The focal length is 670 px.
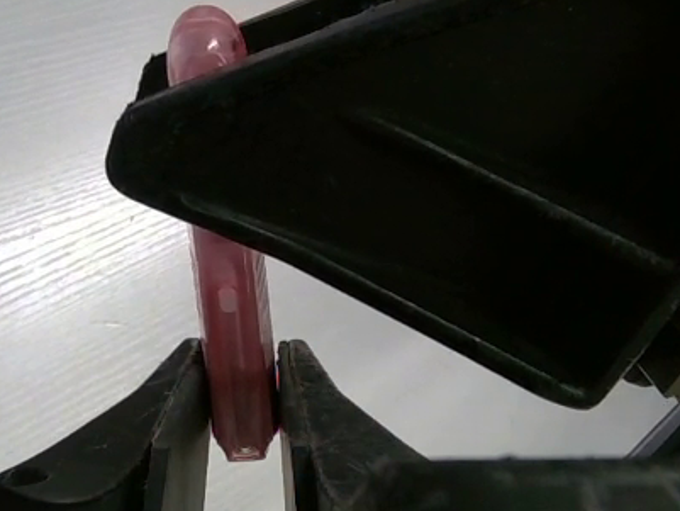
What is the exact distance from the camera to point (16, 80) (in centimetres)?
32.6

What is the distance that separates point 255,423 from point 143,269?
218 millimetres

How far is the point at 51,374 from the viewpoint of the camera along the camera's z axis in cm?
28.6

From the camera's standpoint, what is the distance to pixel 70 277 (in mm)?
305

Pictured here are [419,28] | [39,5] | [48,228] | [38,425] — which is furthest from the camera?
[39,5]

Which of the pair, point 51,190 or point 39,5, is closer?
point 51,190

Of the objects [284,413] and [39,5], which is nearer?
[284,413]

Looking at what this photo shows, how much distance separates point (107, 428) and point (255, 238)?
0.04 meters

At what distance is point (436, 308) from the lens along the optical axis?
0.329 ft

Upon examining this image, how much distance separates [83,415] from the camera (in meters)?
0.29

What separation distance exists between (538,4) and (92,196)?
28.1 centimetres

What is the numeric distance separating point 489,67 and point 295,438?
0.06 m

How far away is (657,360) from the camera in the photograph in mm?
112

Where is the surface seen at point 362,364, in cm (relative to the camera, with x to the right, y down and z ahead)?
(1.2, 6.0, 36.9)

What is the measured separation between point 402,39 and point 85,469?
0.07 meters

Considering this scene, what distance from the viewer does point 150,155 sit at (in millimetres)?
96

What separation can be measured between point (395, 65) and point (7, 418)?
254 millimetres

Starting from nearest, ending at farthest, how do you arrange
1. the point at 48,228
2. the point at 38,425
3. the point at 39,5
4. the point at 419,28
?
the point at 419,28
the point at 38,425
the point at 48,228
the point at 39,5

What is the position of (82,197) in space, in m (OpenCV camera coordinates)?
(-0.129, -0.029, 0.322)

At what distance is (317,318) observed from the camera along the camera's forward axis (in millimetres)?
365

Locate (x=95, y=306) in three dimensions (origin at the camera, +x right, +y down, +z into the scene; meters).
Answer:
(-0.117, 0.024, 0.307)

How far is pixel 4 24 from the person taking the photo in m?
0.33

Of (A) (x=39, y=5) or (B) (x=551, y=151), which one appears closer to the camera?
(B) (x=551, y=151)
